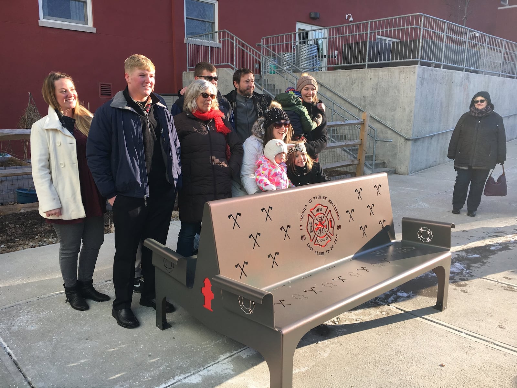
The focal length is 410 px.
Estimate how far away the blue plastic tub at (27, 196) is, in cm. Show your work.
Edges: (16, 196), (37, 196)
Actual size ≈ 30.5 cm
Apparent size = 37 − 16 = 21 px
Depth = focal length × actual size / apparent size = 410 × 30.5 / 21 = 595.5 cm
